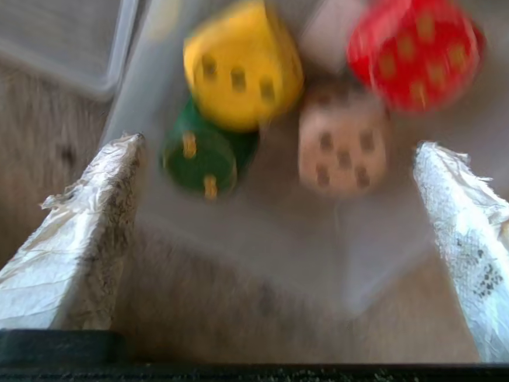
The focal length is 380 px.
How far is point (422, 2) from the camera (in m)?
0.153
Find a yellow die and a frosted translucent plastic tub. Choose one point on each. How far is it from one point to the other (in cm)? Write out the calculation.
Yellow die: pixel (241, 59), depth ~ 17.2 cm
Frosted translucent plastic tub: pixel (332, 247), depth ~ 30.2 cm
Offset across the image ~ 13.2 cm
Depth offset = 30.2 - 17.2 = 13.0 cm
Distance = sqrt(offset across the image**2 + depth offset**2) = sqrt(13.2**2 + 13.0**2) = 18.5 cm
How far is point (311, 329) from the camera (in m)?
0.368
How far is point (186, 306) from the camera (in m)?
0.378
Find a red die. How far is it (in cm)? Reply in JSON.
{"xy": [418, 42], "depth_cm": 15.9}
